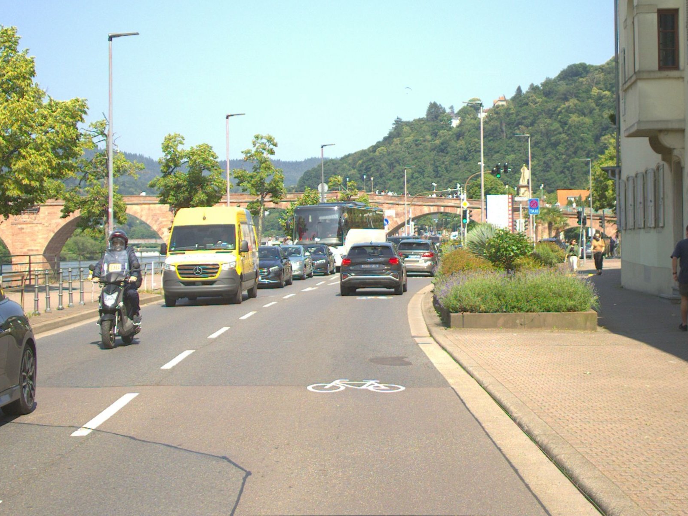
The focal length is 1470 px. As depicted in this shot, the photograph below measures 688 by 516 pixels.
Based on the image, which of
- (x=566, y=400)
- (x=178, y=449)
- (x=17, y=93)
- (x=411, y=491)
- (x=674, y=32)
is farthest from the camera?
(x=17, y=93)

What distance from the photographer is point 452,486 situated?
29.9 ft

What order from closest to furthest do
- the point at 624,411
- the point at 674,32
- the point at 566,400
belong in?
the point at 624,411 < the point at 566,400 < the point at 674,32

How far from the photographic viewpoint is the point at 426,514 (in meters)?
8.22

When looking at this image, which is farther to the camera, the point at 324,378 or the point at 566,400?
the point at 324,378

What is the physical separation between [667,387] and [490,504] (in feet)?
22.8

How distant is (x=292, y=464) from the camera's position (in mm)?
9898

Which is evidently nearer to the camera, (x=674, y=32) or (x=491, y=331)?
(x=491, y=331)

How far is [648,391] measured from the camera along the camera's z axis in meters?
14.6

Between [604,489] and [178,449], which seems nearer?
[604,489]

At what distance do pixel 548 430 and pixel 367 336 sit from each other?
40.1ft

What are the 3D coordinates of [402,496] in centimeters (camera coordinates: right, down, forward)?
(35, 141, 873)

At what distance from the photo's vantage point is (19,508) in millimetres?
8199

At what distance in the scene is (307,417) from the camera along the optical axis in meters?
12.6

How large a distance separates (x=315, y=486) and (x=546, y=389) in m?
5.88

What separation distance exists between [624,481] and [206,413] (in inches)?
190

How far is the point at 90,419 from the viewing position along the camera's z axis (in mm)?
12417

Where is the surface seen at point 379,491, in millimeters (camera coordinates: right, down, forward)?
(216, 1400, 8883)

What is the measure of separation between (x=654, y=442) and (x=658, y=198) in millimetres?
28260

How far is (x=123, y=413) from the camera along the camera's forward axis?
12.8m

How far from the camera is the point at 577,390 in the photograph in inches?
572

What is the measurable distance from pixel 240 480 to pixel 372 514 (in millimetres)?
1276

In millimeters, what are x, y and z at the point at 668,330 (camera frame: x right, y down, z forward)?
(5348, 1194, 24254)
